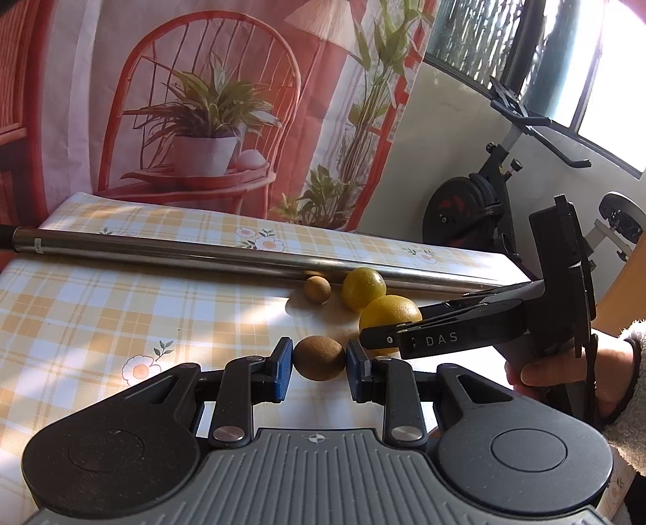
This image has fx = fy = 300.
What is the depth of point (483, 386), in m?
0.077
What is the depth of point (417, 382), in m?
0.095
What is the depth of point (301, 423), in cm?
20.0
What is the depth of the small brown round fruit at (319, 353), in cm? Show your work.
Physical size: about 2.3 cm
Endpoints: (319, 335), (319, 381)
Size in the image = 381 - 335 = 46 px
Distance from the camera = focal length * physical size / size in the image = 300 * 2.3 / 46 = 15.0 cm
